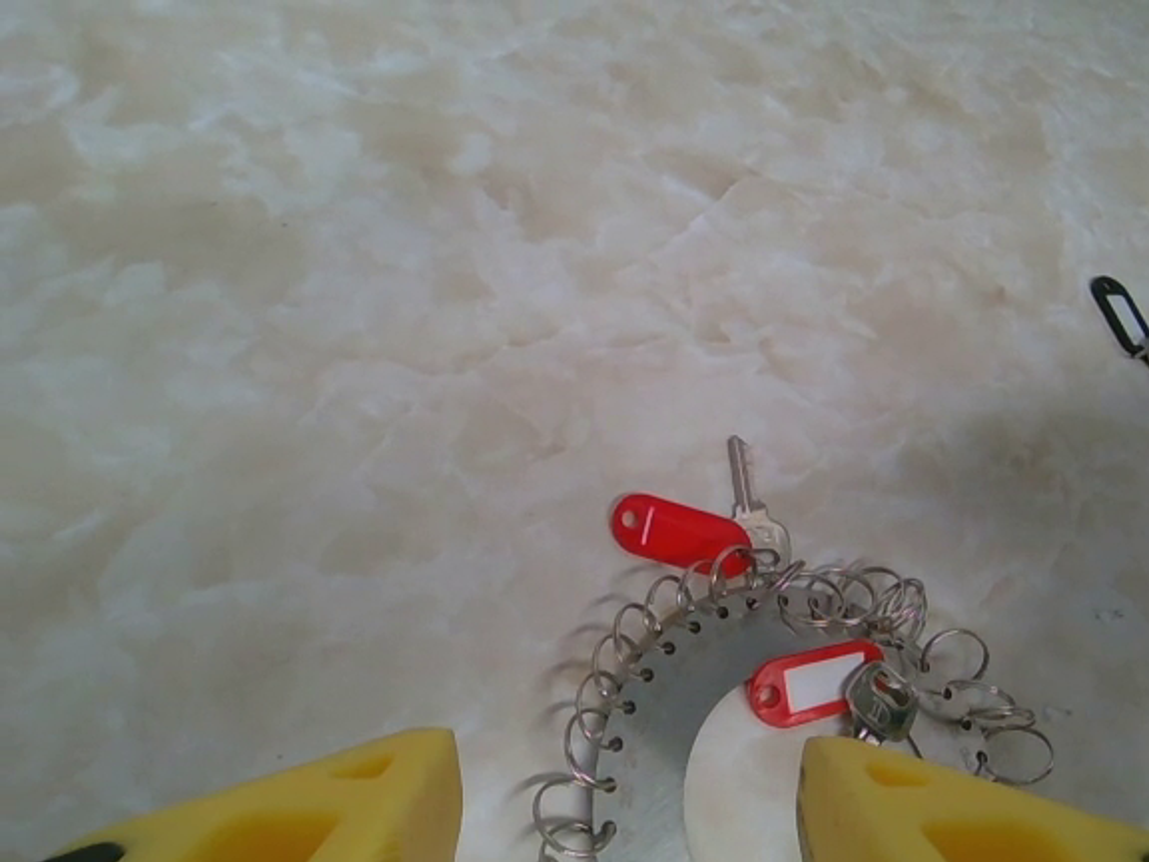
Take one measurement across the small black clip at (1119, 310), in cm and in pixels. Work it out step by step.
Actual size ≈ 4.1 cm
Edge pixels: (1100, 276), (1140, 346)
Apparent size = √((1140 − 1100)² + (346 − 276)²) = 81 px
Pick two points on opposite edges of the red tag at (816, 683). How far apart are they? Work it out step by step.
Actual size ≈ 2.1 cm
Edge pixels: (808, 651), (826, 717)
Apparent size = √((826 − 808)² + (717 − 651)²) = 68 px
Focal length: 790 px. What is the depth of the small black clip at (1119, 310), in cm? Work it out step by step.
Distance = focal length × actual size ÷ apparent size = 790 × 4.1 ÷ 81 = 40.0 cm
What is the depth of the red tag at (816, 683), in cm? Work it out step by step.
Distance = focal length × actual size ÷ apparent size = 790 × 2.1 ÷ 68 = 24.4 cm
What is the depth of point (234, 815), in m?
0.071
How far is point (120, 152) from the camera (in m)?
0.273
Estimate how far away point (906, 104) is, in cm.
41.1
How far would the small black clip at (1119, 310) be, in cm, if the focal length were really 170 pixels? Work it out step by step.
Distance = focal length × actual size ÷ apparent size = 170 × 4.1 ÷ 81 = 8.6 cm
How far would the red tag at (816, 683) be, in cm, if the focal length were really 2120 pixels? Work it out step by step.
Distance = focal length × actual size ÷ apparent size = 2120 × 2.1 ÷ 68 = 65.5 cm
